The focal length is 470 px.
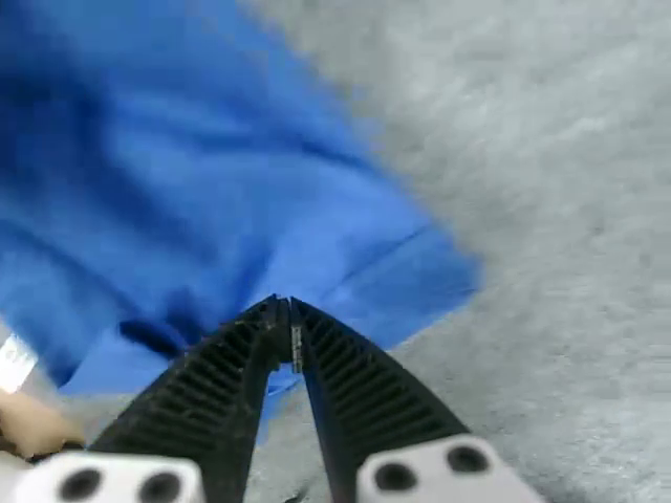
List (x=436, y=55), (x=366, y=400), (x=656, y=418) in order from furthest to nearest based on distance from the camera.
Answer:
(x=656, y=418), (x=436, y=55), (x=366, y=400)

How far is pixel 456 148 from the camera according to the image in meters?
0.161

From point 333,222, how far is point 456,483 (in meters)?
0.116

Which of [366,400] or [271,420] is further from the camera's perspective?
[271,420]

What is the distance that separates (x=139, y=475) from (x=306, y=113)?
0.389 ft

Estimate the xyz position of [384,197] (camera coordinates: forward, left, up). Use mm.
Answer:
(172, -20, 18)

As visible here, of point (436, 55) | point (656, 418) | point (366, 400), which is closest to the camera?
point (366, 400)

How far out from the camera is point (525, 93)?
0.151 meters

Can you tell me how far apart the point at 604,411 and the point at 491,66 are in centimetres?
16.6

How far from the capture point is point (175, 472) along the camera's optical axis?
73mm

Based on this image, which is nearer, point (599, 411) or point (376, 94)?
point (376, 94)

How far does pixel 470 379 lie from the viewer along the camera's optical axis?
0.215 m

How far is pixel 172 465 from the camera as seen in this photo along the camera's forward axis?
74 millimetres

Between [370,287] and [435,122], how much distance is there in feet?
0.231

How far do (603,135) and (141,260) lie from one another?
175mm

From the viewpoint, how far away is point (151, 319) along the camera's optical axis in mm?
208

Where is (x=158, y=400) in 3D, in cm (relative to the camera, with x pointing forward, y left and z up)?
(9.1, 3.2, -3.0)

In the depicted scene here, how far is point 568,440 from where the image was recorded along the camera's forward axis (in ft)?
0.755

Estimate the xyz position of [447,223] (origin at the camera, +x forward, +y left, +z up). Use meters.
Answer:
(0.175, -0.043, 0.008)

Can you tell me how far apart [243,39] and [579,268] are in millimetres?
145

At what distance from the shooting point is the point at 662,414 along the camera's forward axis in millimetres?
214

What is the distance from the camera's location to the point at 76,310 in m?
0.211
